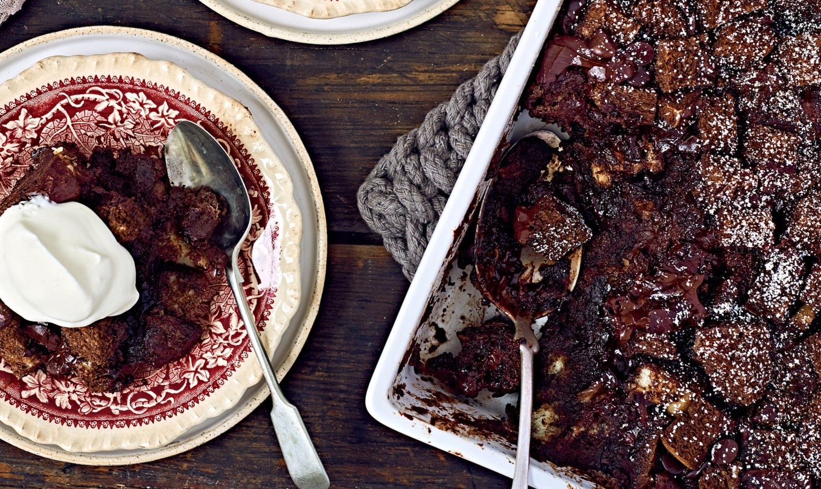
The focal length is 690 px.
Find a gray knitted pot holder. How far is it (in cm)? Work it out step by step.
Position in the image: (428, 166)
Edge pixels: (383, 239), (519, 33)
Size in the image = √((519 − 383)² + (239 − 33)²) = 247 px
Actual size ≈ 13.5 cm
Distance = focal length × actual size ÷ size in the image = 690 × 13.5 ÷ 247 = 37.7 cm
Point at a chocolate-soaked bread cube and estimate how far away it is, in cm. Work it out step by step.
Position in the image: (480, 360)
Edge pixels: (425, 372), (518, 345)
Size in the image = √((518 − 425)² + (372 − 345)²) = 97 px
Actual size ≈ 5.3 cm
Distance = focal length × actual size ÷ size in the image = 690 × 5.3 ÷ 97 = 37.7 cm
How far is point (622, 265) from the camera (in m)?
0.350
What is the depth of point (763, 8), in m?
0.331
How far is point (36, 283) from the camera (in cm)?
34.6
